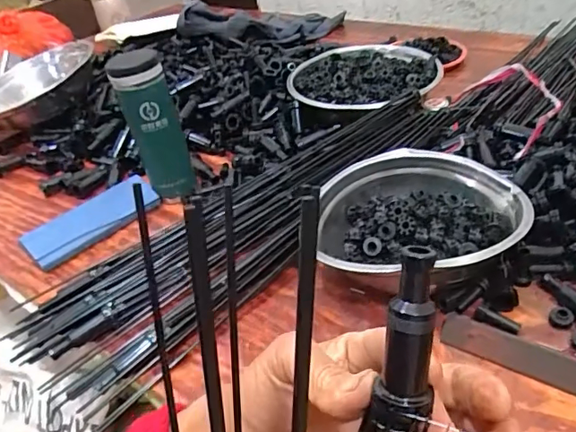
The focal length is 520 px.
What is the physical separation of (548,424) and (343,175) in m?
0.31

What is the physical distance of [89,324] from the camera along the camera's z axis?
52.0 centimetres

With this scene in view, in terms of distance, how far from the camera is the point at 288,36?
1.12m

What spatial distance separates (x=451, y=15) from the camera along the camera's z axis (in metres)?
1.88

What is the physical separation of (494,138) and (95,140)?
0.60 metres

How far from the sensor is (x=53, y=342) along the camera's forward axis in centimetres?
52.0

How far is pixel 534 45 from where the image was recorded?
92.2 cm

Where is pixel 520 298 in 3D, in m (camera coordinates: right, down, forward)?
(0.213, 0.076, 0.469)

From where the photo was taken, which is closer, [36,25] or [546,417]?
[546,417]

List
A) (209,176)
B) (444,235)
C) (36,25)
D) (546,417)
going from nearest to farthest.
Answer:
(546,417) < (444,235) < (209,176) < (36,25)

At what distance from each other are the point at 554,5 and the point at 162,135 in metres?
1.44

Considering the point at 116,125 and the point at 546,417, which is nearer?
the point at 546,417

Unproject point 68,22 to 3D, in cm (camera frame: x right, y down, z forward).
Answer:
(-59.1, -52.1, 143.3)

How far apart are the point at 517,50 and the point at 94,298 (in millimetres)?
805

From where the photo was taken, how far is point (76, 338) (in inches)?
20.19

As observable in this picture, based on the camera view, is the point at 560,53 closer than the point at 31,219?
No

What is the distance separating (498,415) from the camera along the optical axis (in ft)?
0.71

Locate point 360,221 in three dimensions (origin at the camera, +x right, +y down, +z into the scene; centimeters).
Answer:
(7.8, 0.6, 55.6)

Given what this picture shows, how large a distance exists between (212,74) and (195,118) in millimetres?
118

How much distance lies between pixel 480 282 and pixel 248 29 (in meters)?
0.71

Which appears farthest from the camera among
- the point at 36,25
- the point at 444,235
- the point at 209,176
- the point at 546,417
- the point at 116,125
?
the point at 36,25

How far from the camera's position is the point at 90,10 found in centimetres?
137.9

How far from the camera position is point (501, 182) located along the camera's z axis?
53.1 cm
